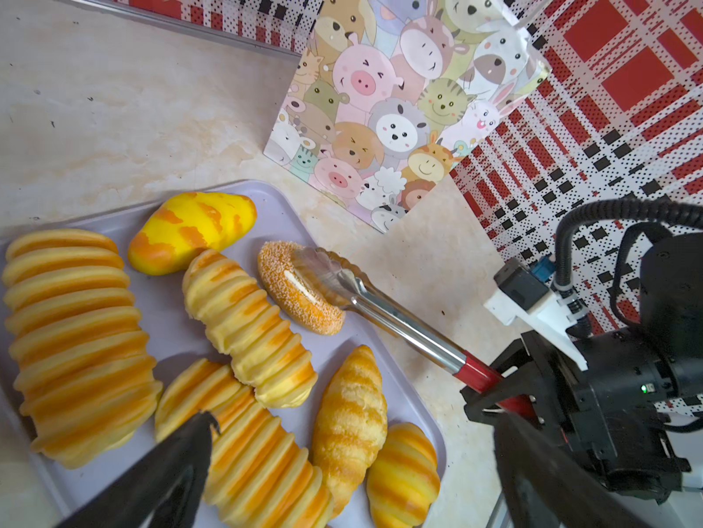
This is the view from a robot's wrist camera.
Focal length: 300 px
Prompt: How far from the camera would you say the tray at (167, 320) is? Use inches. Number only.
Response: 9.9

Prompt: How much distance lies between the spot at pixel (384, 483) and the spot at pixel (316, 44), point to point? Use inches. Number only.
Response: 15.1

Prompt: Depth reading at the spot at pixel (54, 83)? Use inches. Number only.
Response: 11.2

